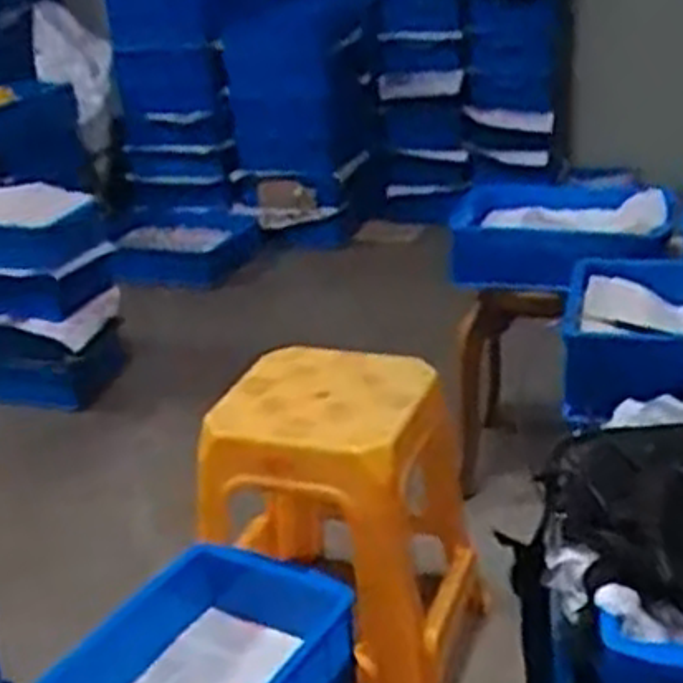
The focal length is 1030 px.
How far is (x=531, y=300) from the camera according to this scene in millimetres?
1810

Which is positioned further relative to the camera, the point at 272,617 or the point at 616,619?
the point at 272,617

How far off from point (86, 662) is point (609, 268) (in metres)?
0.871

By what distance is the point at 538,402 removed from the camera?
6.967 feet

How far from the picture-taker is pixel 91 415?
8.176 feet

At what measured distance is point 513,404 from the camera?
2.146 m

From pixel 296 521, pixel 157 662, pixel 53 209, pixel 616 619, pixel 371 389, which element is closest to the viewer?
pixel 616 619

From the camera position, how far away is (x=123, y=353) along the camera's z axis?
2592mm

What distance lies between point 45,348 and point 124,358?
246mm

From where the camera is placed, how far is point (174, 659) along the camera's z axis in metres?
1.285

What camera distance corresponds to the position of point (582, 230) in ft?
6.047

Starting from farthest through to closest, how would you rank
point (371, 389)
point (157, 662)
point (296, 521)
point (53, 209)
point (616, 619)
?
point (53, 209) → point (296, 521) → point (371, 389) → point (157, 662) → point (616, 619)

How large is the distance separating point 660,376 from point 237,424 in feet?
1.843

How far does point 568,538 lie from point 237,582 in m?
0.553

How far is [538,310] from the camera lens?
5.930 ft

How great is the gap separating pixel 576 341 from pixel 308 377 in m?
0.378

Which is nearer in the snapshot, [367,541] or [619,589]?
[619,589]

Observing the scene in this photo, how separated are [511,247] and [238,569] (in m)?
0.853

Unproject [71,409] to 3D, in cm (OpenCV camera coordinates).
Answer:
(-66.4, 16.7, 251.5)

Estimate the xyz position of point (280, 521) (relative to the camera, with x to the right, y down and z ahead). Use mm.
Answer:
(-102, 300, 1708)

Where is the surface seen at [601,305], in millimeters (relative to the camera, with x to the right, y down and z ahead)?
(353, -49, 1428)

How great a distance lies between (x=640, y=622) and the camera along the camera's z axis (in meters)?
0.835

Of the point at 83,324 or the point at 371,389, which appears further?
the point at 83,324
